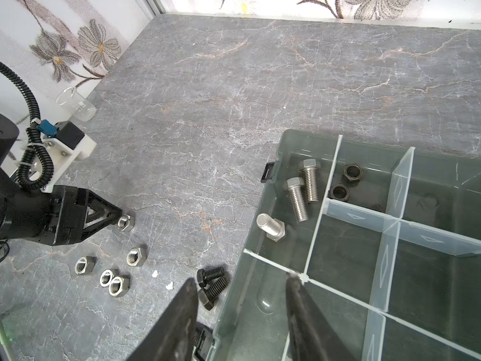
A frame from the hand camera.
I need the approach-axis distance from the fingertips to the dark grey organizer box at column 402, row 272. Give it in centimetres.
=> ~8.2 cm
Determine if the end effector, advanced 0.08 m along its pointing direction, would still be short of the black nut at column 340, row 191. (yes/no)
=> Yes
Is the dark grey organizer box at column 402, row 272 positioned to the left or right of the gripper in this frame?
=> Right
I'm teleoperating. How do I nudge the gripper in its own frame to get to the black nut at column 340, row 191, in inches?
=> Right 4.9 in, down 1.6 in, forward 6.1 in
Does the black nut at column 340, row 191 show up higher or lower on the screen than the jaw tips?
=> Higher
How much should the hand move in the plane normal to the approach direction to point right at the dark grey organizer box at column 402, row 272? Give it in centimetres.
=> Right 16.6 cm, down 8.7 cm
